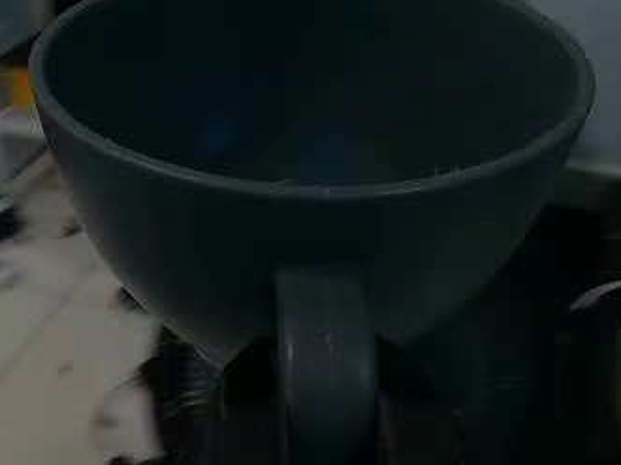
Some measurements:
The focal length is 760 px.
From this vantage point, how far off is the point at <352, 401> (cm)? Roughly is fine.
about 9 centimeters
Quick one: the point at <134, 196> nearer the lens than the bowl near <311, 138>?
yes
Give me the range from the camera to the point at <192, 275>. Answer in cm. Roughly is fine.
about 11 centimeters
Looking at this photo, what's the depth of the point at <320, 217> (cm)? Roughly is fine.
about 10 centimeters
i need the depth for the point at <456, 273>
Answer in cm. Roughly is fine.
about 11 centimeters
